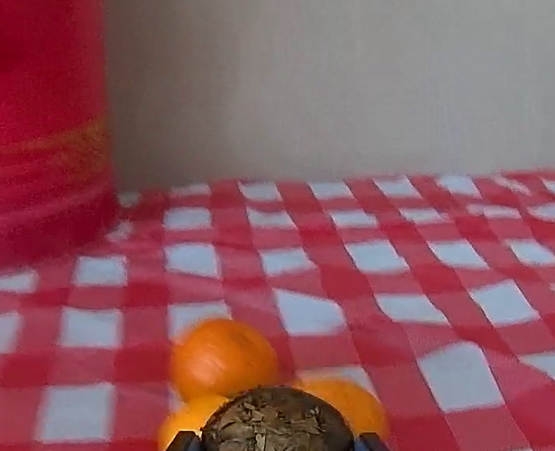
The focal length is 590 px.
1. Say the depth of point (369, 355). (in cm) No need to be exact.
~26 cm
2. Quick one: point (245, 191) or point (532, 450), which is farther out from the camera?
point (245, 191)
3. From where this photo was taken, how far away is point (255, 201)? (in cm) No need to be exact.
~43 cm
4. What's the range from the camera to point (48, 129)? (in cm) No need to be exact.
~32 cm
5. How far does point (467, 101) lie from the point of view of this shot? (in cm) No need to be exact.
~50 cm
6. how far away is point (199, 4) from the camera in this shot
(in cm) No need to be exact.
~43 cm
7. How far is point (245, 191) from point (199, 4)? (in cm) No need to be exact.
~15 cm
8. Can you measure point (255, 201) to point (467, 101)? (in cm) No need to be exact.
~22 cm
